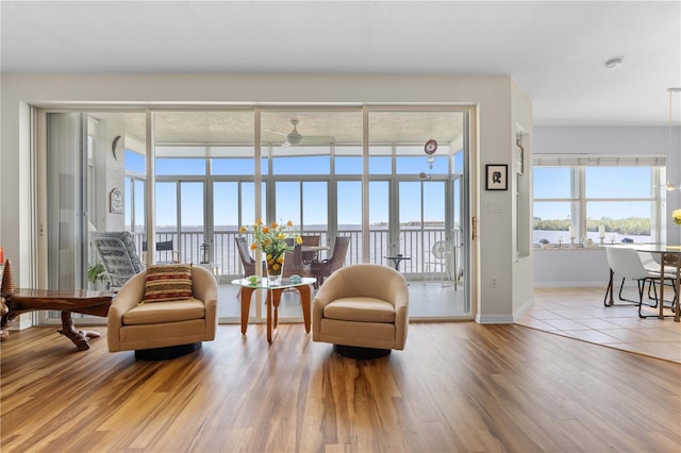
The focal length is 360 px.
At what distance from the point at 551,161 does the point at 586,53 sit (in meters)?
3.00

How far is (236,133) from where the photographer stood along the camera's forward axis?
4359 millimetres

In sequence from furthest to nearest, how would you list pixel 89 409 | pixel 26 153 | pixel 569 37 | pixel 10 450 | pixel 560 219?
pixel 560 219, pixel 26 153, pixel 569 37, pixel 89 409, pixel 10 450

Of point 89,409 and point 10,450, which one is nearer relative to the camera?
point 10,450

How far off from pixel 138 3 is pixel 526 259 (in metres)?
4.87

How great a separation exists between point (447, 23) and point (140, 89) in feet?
10.9

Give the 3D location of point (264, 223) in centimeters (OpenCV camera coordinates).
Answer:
(-90, -3, 426)

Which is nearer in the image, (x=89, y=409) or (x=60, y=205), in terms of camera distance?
(x=89, y=409)

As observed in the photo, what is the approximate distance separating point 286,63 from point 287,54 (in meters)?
0.21

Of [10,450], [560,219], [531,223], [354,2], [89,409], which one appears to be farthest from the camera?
[560,219]

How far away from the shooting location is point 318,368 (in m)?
2.86

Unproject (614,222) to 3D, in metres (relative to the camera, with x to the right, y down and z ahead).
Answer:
(4.87, -0.07, 6.41)

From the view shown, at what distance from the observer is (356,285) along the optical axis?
3.58 m

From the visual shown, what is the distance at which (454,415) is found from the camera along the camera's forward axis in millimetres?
2143

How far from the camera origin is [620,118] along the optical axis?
5.79 m

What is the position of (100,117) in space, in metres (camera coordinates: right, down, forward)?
(-2.85, -1.30, 4.28)

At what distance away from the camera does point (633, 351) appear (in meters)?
3.17

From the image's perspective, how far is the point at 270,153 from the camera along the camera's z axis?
4301mm

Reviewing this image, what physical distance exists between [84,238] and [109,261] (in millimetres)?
484

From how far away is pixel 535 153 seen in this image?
620cm

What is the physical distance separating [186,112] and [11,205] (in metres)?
2.15

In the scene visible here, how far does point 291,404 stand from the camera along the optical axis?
228cm

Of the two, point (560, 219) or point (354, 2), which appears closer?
point (354, 2)
